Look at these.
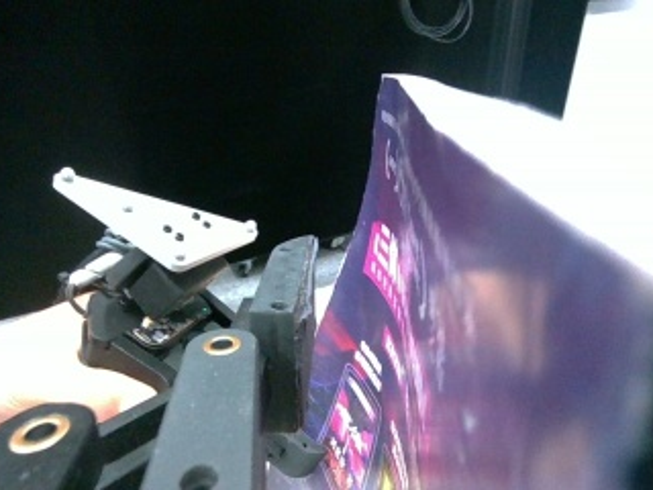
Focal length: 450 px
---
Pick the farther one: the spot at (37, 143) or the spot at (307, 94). the spot at (307, 94)
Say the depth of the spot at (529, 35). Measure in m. 1.31 m
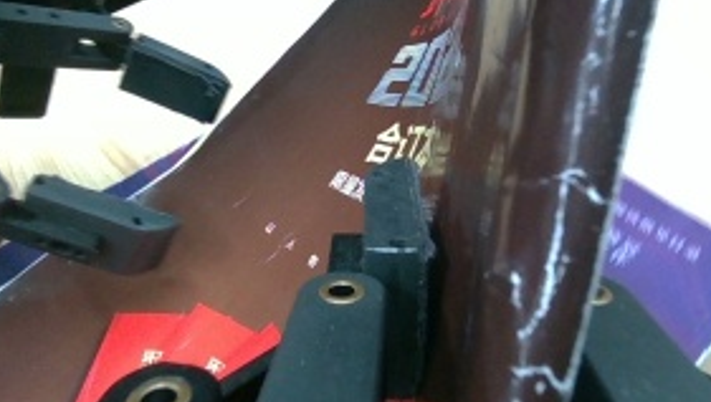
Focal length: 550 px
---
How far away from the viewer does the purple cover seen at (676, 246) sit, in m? 0.17 m
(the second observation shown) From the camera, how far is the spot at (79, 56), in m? 0.20 m
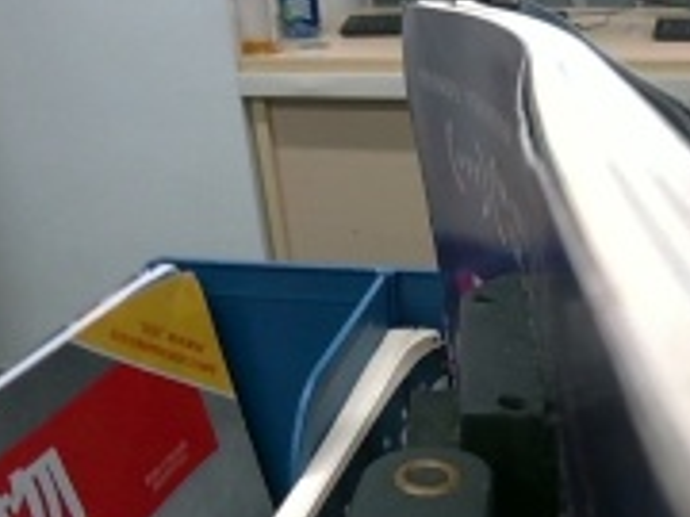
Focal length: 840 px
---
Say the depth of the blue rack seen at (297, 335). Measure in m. 0.29 m
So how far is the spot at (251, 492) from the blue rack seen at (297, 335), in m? 0.06 m
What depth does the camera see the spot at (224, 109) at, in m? 1.49 m
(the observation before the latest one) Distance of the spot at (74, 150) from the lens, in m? 0.29 m
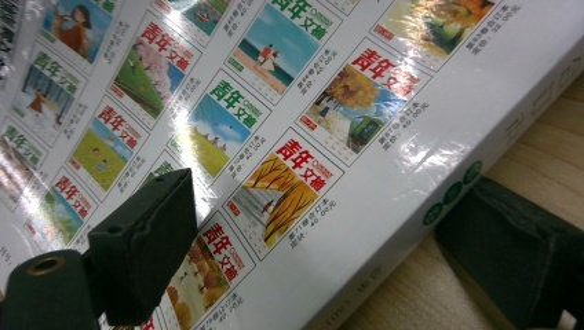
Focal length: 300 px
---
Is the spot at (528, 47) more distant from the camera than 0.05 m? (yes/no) yes
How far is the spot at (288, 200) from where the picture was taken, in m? 0.09 m
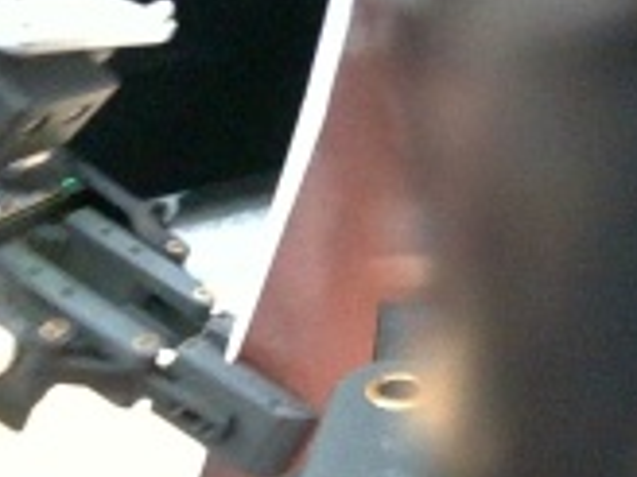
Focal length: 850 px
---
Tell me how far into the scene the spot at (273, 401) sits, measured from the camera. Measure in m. 0.23 m
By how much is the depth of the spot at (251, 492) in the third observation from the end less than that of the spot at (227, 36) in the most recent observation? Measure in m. 1.09 m
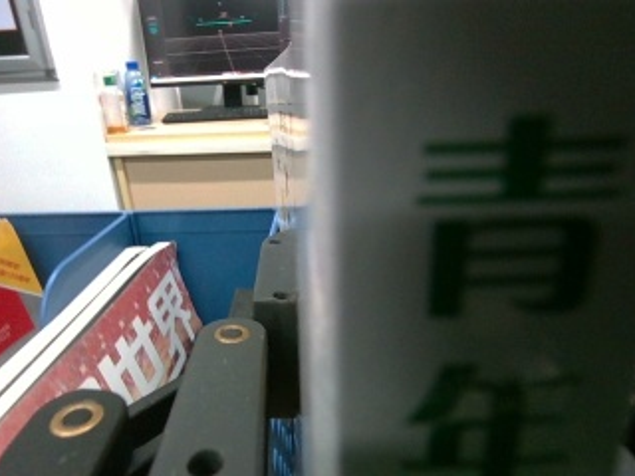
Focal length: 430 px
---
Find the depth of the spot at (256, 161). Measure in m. 1.35 m
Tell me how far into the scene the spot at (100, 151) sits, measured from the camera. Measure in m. 1.31 m
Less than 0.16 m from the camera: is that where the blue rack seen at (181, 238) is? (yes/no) no
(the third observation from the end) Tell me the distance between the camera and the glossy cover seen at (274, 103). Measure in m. 0.09 m
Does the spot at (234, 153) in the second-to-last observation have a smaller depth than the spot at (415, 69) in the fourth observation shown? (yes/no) no
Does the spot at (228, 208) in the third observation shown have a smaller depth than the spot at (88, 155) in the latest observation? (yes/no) no
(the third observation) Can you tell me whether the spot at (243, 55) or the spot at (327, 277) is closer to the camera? the spot at (327, 277)
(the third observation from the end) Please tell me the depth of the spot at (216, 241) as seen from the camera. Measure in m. 0.09 m
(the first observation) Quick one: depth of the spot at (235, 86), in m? 1.24 m
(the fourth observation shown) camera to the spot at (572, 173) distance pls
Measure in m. 0.09 m
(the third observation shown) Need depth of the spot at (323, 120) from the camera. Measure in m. 1.47 m
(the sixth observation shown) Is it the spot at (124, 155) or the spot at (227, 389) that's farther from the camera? the spot at (124, 155)
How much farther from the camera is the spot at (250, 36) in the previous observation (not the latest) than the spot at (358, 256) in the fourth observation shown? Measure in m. 1.34 m
